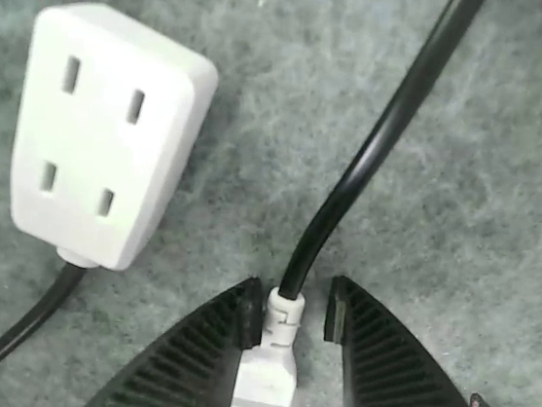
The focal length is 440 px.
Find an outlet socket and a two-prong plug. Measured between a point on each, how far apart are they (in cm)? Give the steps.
Outlet socket: pixel (99, 136), depth ≈ 8.3 cm
Two-prong plug: pixel (267, 375), depth ≈ 12.0 cm
Difference across the image ≈ 6.5 cm
Depth difference = 12.0 - 8.3 = 3.7 cm
Distance = sqrt(difference across the image^2 + depth difference^2) = sqrt(6.5^2 + 3.7^2) = 7.5 cm
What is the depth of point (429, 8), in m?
0.093
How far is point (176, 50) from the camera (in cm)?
8.4
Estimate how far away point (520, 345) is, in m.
0.128
